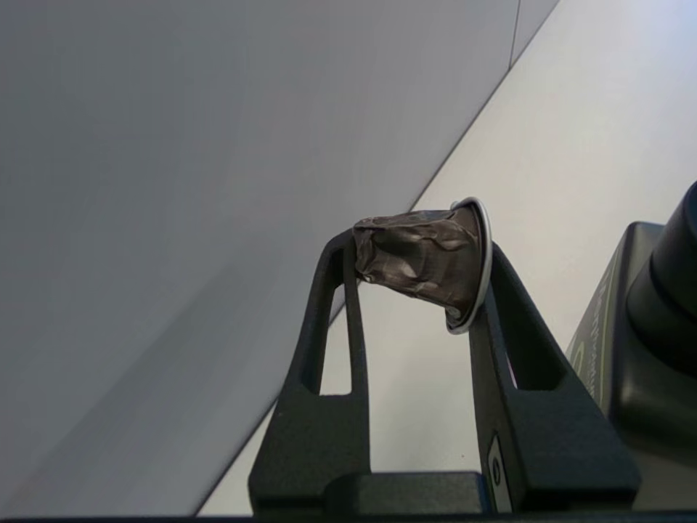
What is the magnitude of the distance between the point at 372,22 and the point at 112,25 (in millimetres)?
113

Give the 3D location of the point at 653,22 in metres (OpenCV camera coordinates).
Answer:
(0.268, -0.210, 0.394)

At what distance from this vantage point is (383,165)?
0.794 feet

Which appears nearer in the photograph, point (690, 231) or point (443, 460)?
point (690, 231)

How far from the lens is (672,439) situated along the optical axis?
9.3 centimetres

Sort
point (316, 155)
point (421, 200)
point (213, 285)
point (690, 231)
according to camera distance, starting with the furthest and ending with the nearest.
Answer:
point (421, 200) → point (316, 155) → point (213, 285) → point (690, 231)

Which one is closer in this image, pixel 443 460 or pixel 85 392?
pixel 85 392

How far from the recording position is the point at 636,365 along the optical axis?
9.9 cm

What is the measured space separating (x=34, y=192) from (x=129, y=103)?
2.9 cm

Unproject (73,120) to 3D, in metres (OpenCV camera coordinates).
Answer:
(-0.059, -0.030, 0.105)

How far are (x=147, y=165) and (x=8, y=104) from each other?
34 millimetres

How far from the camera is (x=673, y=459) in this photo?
0.310 feet

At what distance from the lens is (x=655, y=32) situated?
38.3 cm

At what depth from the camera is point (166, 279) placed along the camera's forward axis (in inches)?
5.67

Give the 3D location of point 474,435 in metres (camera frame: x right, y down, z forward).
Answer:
(0.055, 0.076, 0.201)

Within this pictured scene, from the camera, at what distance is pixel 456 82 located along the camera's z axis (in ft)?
0.95

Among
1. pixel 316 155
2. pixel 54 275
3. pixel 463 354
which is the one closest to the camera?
pixel 54 275

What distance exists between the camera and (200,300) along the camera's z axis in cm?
16.0

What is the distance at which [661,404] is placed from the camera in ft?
0.31

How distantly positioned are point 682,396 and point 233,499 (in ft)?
0.58

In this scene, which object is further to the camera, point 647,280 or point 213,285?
point 213,285

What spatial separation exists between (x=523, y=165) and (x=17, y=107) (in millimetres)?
280
